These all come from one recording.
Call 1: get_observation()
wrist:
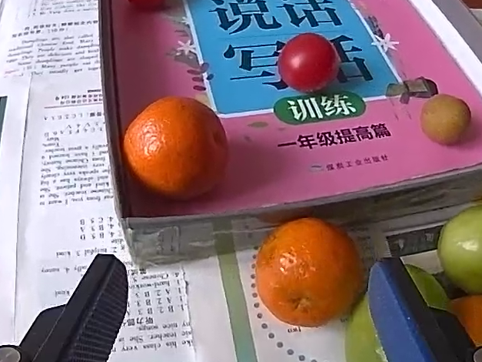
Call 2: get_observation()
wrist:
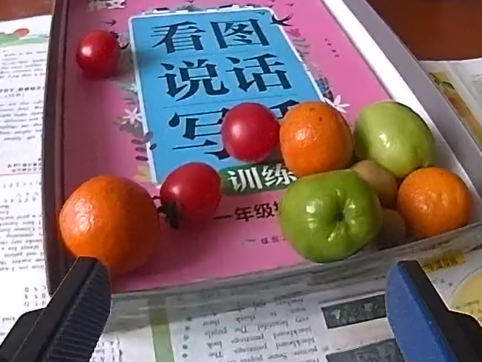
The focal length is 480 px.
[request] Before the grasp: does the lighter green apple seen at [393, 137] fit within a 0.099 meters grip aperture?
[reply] Yes
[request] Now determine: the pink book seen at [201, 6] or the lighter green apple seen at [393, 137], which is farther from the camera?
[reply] pink book
